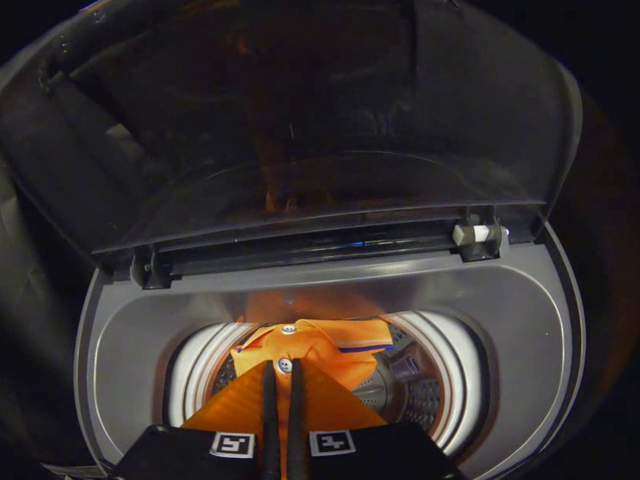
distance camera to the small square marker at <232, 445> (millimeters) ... 52
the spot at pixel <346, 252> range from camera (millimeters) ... 149
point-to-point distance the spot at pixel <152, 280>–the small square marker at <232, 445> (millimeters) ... 132
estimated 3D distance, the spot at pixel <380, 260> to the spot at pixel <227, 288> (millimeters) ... 92
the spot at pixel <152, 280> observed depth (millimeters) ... 142
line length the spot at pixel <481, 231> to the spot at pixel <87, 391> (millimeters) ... 284
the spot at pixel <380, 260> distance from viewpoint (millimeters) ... 145
